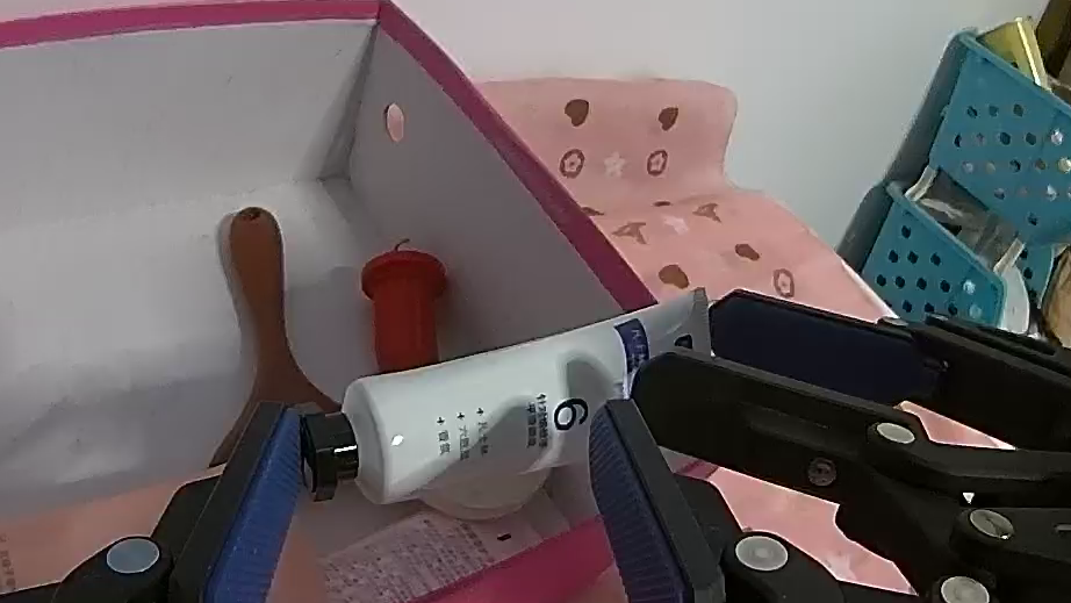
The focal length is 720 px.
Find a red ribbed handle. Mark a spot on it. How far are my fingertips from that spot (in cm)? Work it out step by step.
Where the fingertips would meet: pixel (448, 420), depth ~ 13.1 cm
Red ribbed handle: pixel (407, 307), depth ~ 28.7 cm
Forward = object depth - fingertip depth = 28.7 - 13.1 = 15.6 cm
Right of the fingertips ~ -1.7 cm
Down from the fingertips ~ -0.5 cm
Total distance = sqrt(forward**2 + right**2 + down**2) = sqrt(15.6**2 + (-1.7)**2 + (-0.5)**2) = 15.7 cm
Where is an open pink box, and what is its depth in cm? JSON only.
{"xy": [64, 28], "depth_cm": 24.2}
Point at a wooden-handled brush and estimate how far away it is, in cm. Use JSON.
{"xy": [261, 301], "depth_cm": 28.7}
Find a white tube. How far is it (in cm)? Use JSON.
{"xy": [482, 417], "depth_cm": 12.8}
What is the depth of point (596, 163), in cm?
45.9
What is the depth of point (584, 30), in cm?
42.0
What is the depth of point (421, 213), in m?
0.317
